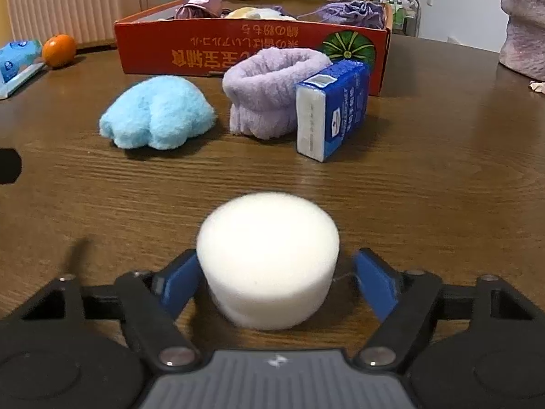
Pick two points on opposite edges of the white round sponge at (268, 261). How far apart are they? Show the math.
Physical size ≈ 4.9 cm
Edges: (199, 261), (336, 261)
Size in the image = 336 - 199 = 137 px
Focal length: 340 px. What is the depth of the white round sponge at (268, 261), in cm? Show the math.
Distance from the camera = focal length × physical size / size in the image = 340 × 4.9 / 137 = 12.2 cm
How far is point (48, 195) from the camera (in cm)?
20.9
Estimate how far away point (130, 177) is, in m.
0.225
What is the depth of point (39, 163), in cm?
24.1
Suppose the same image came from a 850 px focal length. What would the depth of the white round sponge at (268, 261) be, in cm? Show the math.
Distance from the camera = focal length × physical size / size in the image = 850 × 4.9 / 137 = 30.4 cm
